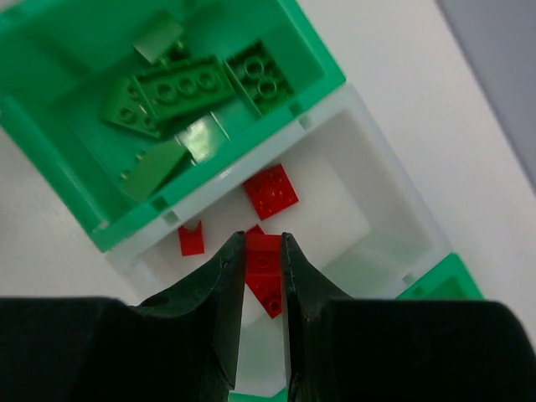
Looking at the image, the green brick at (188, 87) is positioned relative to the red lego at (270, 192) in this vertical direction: up.
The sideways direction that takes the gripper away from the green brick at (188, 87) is right.
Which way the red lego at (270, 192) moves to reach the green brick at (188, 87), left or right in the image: left.
